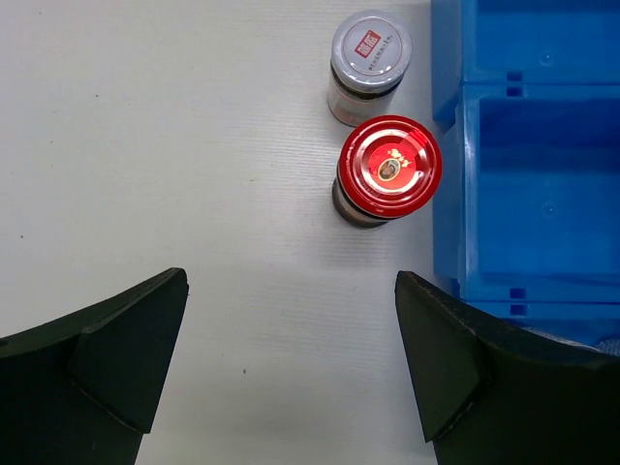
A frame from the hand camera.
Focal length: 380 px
The red-capped jar is positioned to the gripper's right.
The left/right displacement of the blue bin at (526, 203) relative to the tool tip is 22.2 cm right.
Depth-wise, along the approach, the blue bin at (526, 203) lies in front of the fingers by 17.6 cm.
